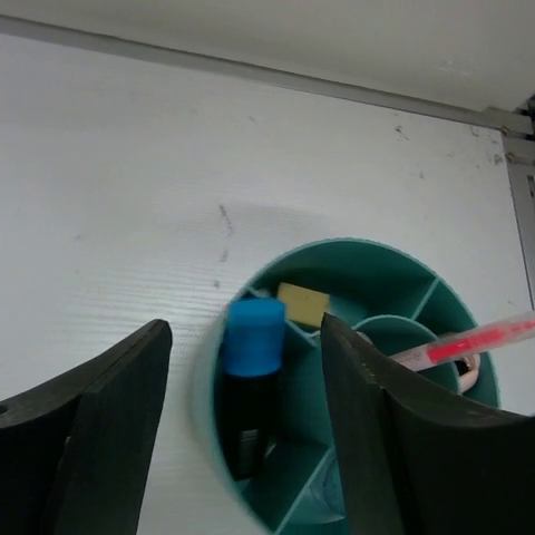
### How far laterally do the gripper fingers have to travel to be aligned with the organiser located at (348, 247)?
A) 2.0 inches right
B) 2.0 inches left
A)

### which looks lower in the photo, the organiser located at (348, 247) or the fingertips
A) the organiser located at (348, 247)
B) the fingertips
B)

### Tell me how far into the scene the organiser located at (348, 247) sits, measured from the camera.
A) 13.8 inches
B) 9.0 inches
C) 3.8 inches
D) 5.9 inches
B)

